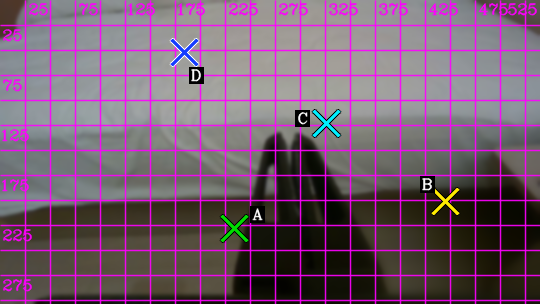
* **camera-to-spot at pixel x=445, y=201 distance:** 98.9 cm.
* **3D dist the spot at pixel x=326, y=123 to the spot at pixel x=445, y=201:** 69.1 cm.
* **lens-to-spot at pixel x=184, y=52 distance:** 86.9 cm.
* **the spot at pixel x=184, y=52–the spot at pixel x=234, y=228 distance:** 63.9 cm.
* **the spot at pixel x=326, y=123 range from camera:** 60.5 cm.
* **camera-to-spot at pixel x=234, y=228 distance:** 102.0 cm.
